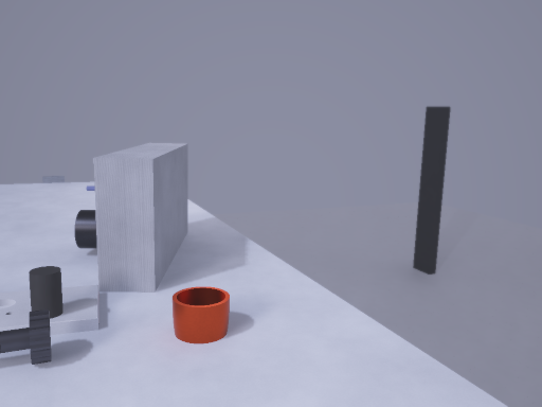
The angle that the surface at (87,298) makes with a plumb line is 90 deg.
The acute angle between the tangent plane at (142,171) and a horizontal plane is 90 deg.
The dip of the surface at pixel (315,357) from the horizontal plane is 0 deg.
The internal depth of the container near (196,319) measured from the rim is 21 millimetres.
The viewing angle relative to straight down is 80 deg.
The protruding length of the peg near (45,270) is 29 millimetres.
